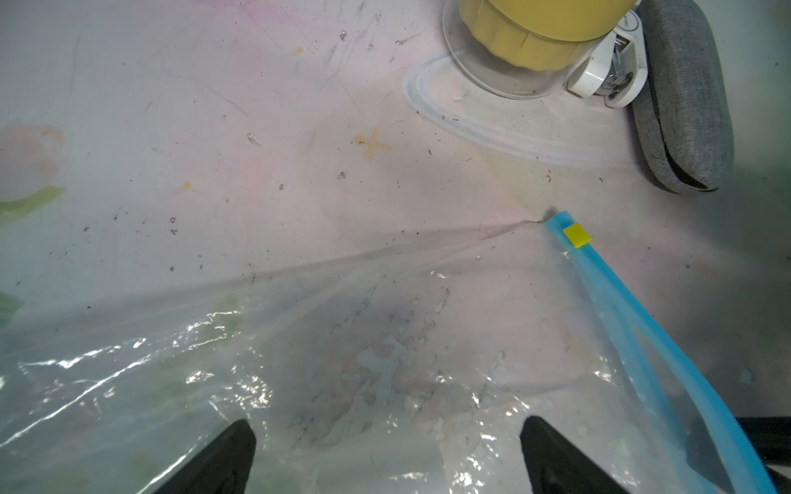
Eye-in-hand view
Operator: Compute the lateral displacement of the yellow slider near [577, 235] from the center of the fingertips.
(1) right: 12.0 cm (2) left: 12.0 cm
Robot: 1
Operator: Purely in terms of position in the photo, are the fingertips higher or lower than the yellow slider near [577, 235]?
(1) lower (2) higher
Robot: 1
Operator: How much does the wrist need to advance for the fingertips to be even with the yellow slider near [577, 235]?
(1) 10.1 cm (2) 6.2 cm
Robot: 1
